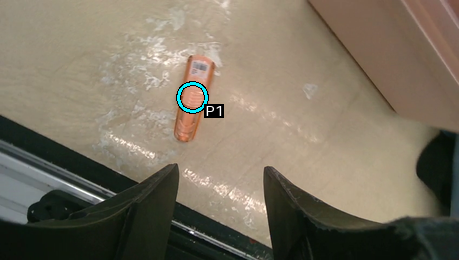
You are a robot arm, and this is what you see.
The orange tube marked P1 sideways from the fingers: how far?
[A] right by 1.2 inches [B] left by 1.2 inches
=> B
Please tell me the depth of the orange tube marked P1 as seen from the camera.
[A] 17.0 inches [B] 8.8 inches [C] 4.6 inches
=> B
